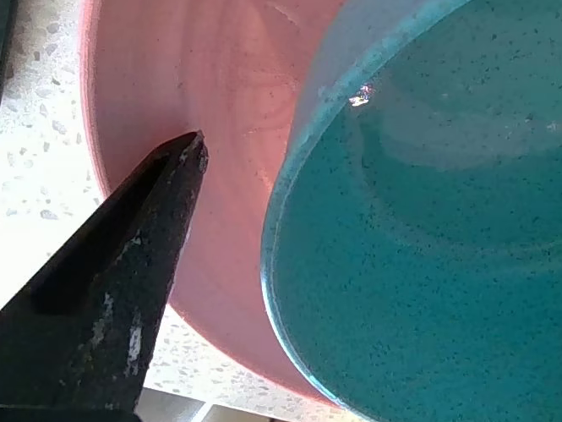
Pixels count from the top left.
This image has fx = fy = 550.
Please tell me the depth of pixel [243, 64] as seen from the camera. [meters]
0.131 meters
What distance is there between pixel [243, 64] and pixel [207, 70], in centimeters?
0.9 centimeters
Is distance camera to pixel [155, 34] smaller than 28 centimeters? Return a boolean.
true
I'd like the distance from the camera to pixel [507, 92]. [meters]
0.131 meters
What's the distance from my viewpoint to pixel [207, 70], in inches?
5.1 inches
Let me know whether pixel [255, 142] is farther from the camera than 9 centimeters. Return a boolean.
true
